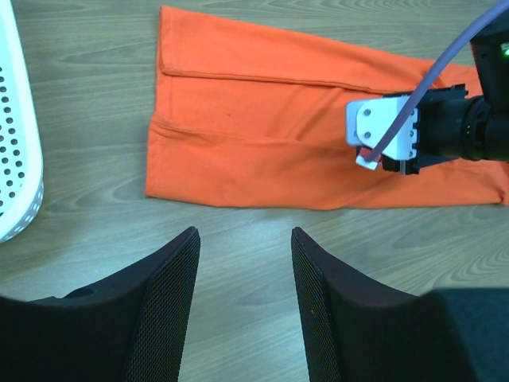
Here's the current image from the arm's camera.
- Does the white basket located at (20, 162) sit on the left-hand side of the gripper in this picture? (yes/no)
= Yes
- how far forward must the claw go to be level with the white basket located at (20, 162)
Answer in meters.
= 0.137
